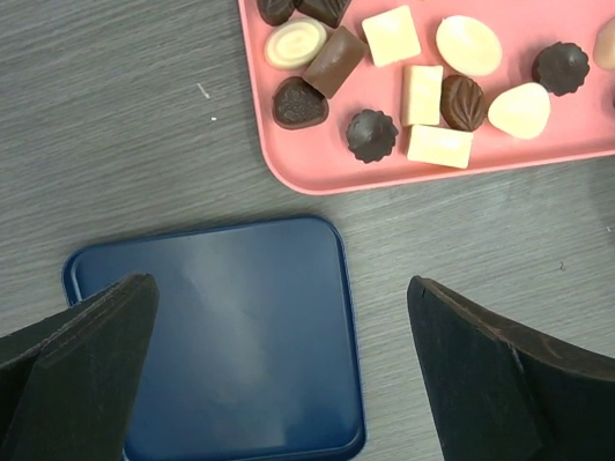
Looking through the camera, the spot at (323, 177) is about 0.283 metres away.
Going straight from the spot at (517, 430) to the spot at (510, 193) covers 0.238 metres.
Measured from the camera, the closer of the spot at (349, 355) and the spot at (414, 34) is the spot at (414, 34).
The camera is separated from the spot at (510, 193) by 0.293 metres.
